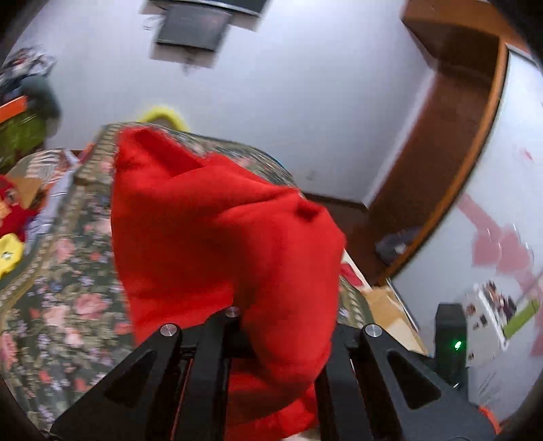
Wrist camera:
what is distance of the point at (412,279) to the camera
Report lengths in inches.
Around 41.8 inches.
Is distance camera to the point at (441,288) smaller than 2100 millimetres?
Yes.
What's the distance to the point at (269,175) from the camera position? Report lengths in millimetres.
Around 620 millimetres.
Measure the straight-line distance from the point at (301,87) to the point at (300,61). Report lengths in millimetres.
Around 198 millimetres.
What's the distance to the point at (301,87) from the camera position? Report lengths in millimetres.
Around 1234 millimetres.
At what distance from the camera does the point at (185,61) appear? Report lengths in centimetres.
Around 90.0 centimetres.
